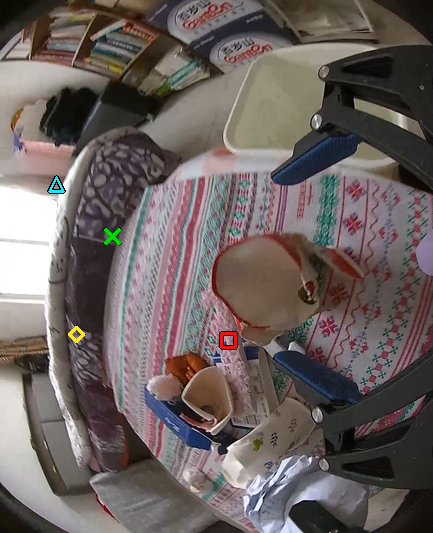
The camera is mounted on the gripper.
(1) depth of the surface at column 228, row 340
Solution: 18.5 cm
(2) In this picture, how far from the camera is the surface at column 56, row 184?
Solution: 163.8 cm
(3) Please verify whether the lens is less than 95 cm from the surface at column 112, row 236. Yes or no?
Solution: yes
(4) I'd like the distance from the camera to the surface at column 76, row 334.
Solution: 50.2 cm
